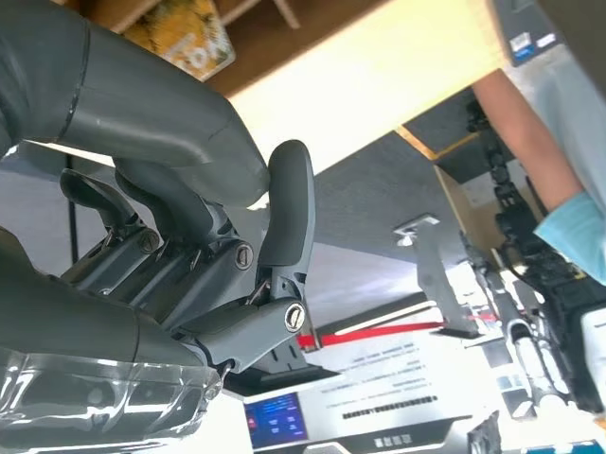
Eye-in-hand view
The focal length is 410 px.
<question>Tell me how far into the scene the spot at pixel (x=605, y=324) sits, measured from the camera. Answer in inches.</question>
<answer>64.3 inches</answer>
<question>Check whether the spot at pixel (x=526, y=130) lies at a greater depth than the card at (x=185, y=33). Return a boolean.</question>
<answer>True</answer>
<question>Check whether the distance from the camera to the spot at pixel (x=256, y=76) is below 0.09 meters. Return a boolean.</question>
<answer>False</answer>
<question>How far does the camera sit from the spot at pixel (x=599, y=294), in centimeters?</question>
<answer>168.8 centimeters</answer>
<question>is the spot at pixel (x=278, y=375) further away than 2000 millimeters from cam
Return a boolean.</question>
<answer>False</answer>
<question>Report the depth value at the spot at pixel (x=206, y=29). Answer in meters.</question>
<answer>0.203 meters</answer>
